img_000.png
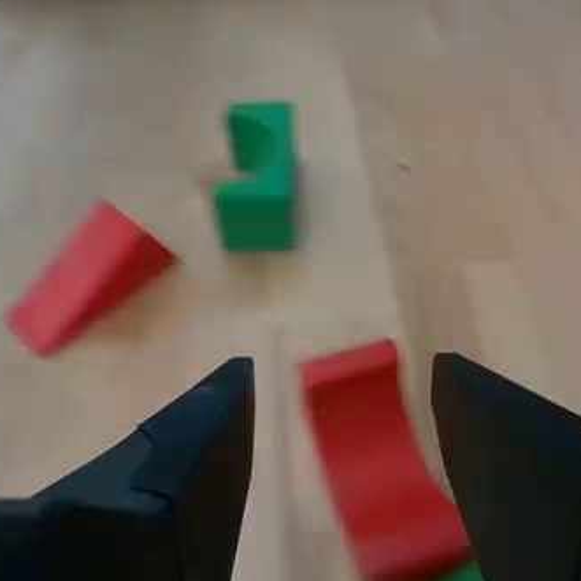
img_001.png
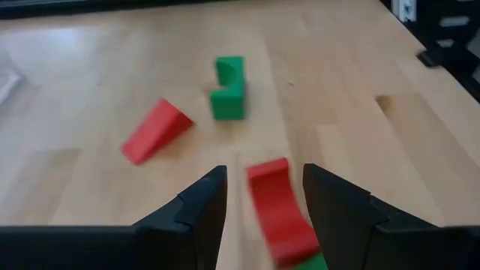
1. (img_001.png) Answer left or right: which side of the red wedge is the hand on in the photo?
right
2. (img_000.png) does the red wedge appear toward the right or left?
left
